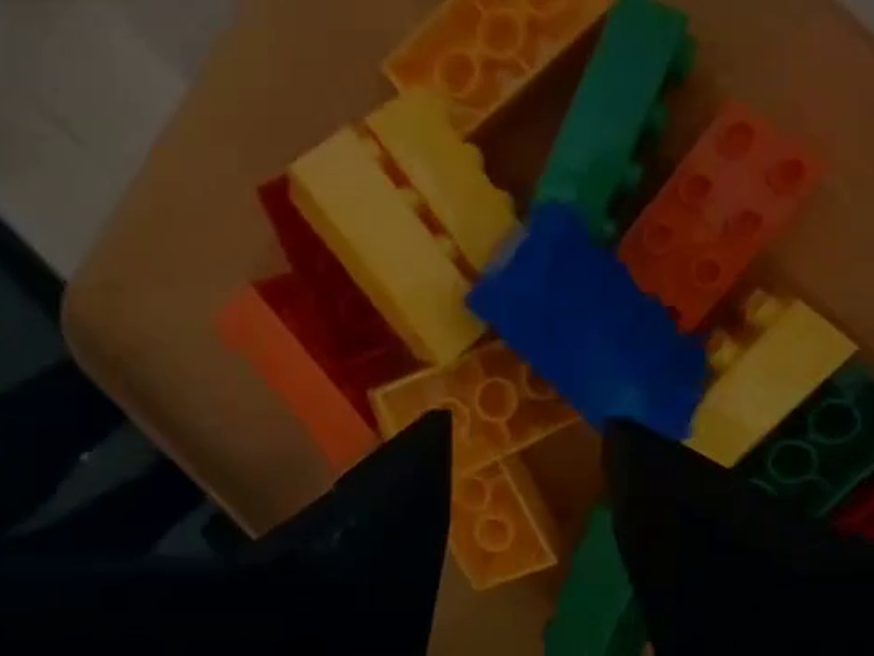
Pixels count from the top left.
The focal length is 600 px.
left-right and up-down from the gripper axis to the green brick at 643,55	Right 0.032 m; up 0.068 m.
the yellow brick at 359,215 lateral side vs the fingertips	Left.
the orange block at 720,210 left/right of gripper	Right.
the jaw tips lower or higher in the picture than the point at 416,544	Higher.
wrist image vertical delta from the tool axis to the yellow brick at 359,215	Up 0.029 m.
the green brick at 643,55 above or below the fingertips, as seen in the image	Above.
